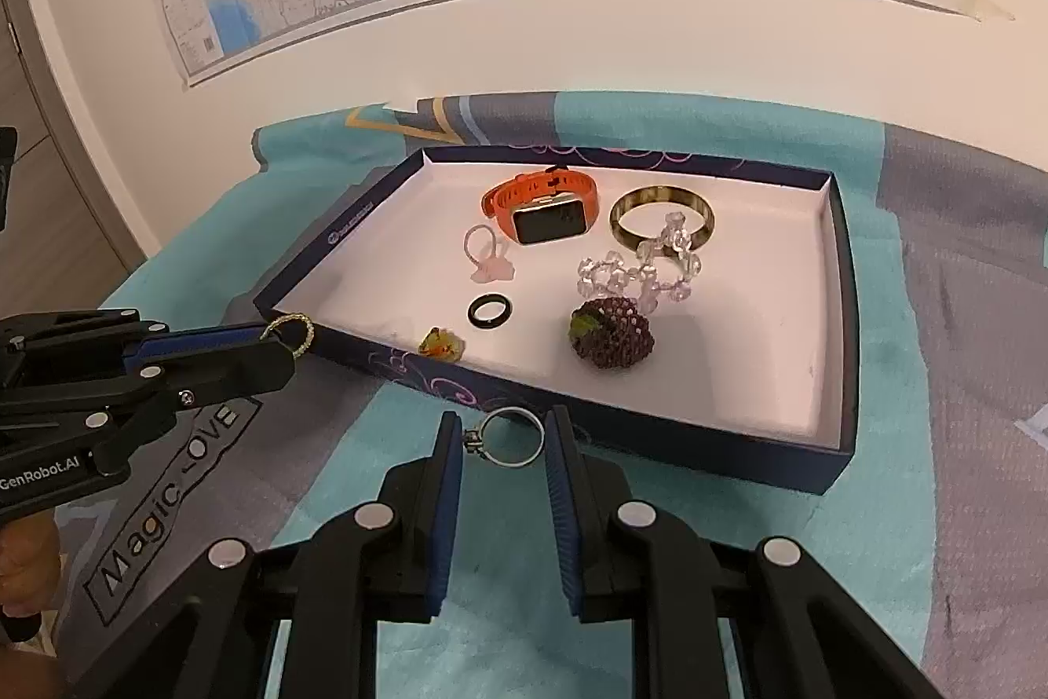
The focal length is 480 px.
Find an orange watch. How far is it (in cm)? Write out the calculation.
Position in the image: (547, 204)
Opposite edges: (491, 217), (596, 194)
Size in the image = sqrt((596 - 491)^2 + (217 - 194)^2) = 107 px
Physical size: about 6.5 cm
Depth = focal length * physical size / size in the image = 480 * 6.5 / 107 = 29.2 cm
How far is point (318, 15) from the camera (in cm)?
41.5
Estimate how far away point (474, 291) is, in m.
0.26
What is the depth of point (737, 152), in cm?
30.2
